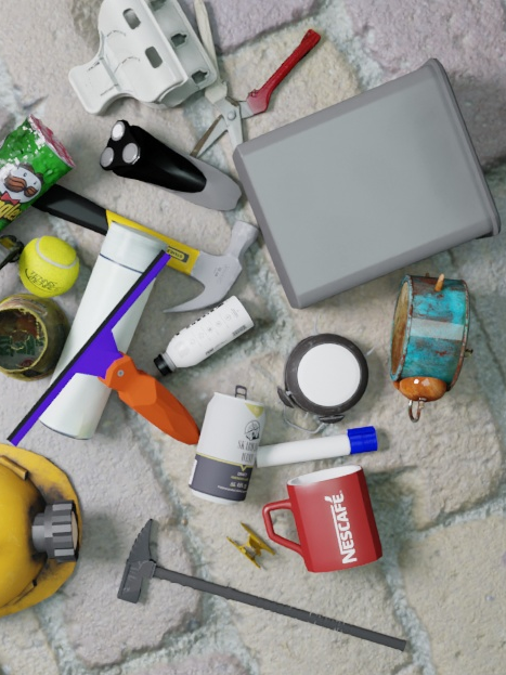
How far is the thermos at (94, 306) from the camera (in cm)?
106.2
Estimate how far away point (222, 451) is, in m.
1.049
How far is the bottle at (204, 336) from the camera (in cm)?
108.9
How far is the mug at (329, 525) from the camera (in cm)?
107.5
